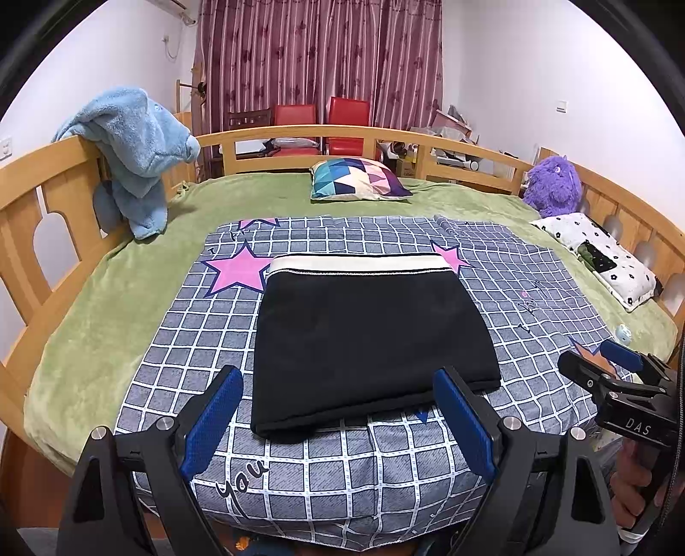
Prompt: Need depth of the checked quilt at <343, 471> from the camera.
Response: That's 23.6 centimetres.

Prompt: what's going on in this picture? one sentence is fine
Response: a gripper with blue pads is held over a bed where a folded black cloth item lies on a checked cover, with pillows and a wooden bed frame around it.

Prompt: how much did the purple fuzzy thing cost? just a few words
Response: can't tell from the photo

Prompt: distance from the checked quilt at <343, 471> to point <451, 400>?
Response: Approximately 20.5 centimetres.

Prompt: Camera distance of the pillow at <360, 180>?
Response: Roughly 88.8 centimetres from the viewpoint.

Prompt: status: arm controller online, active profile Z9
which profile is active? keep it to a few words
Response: profile Z9

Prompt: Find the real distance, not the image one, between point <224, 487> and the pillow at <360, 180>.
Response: About 94.6 centimetres apart.

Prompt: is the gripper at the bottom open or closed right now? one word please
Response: open

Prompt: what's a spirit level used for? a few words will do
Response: checking if a surface is level

